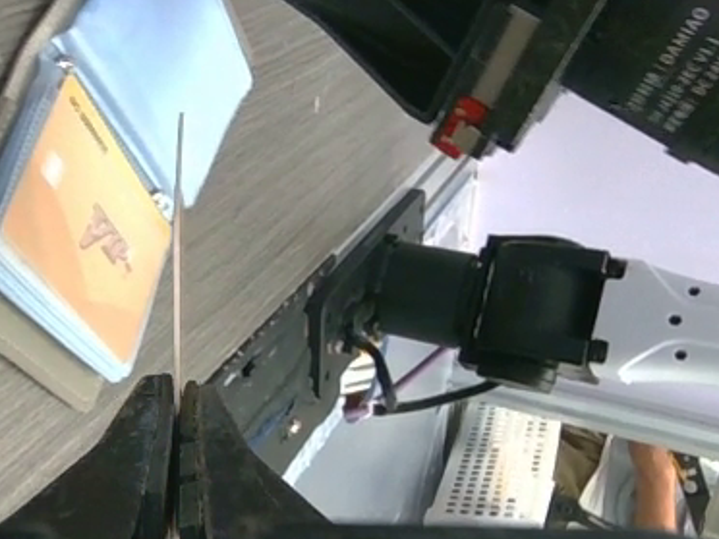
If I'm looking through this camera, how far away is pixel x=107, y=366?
Pixel x=107, y=366 sits about 26.5 centimeters away.

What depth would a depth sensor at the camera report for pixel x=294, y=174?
Roughly 42.4 centimeters.

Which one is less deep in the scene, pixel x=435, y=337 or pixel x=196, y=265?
Pixel x=196, y=265 is the nearer one.

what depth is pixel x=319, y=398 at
Approximately 51.3 centimeters.

